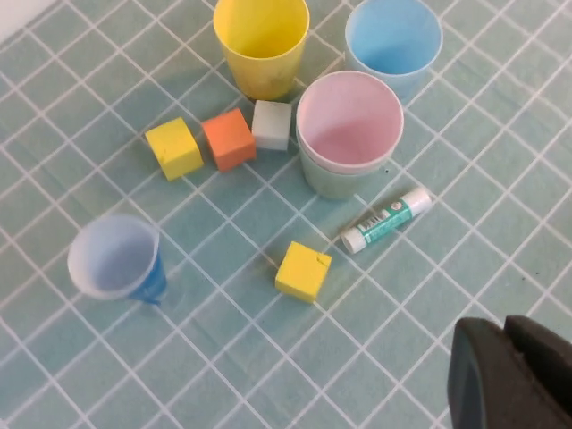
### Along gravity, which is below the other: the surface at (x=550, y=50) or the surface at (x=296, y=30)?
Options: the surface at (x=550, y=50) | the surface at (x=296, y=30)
the surface at (x=550, y=50)

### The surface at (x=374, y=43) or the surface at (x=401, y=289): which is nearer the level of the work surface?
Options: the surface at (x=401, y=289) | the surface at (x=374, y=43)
the surface at (x=401, y=289)

